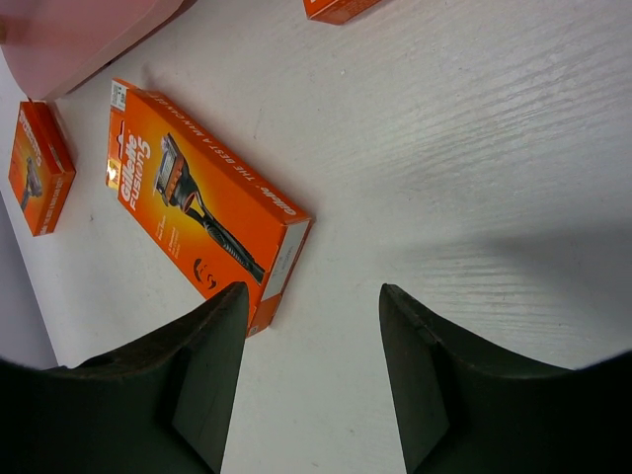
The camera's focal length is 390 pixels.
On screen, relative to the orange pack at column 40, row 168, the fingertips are lower.
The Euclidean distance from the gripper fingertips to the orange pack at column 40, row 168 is 18 inches.
